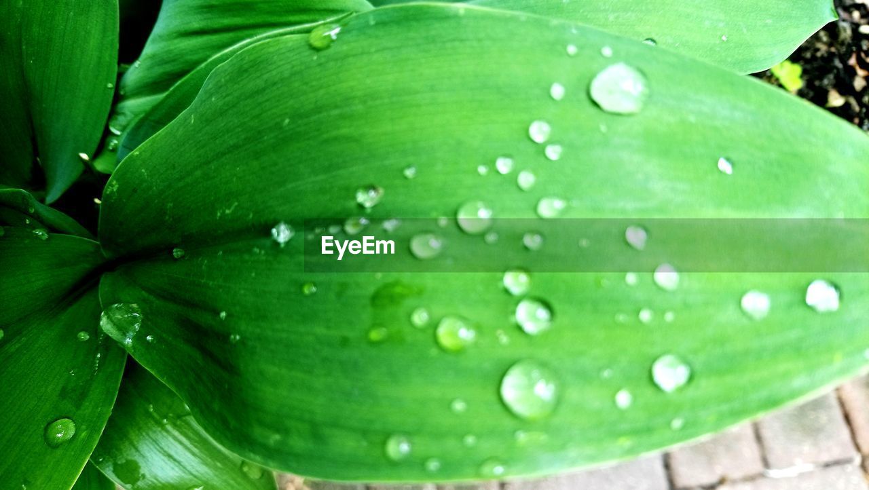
Along the viewing direction, how far away is the paving stone near [806, 435]? I need it in mm. Format: JSON
Answer: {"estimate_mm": 849}
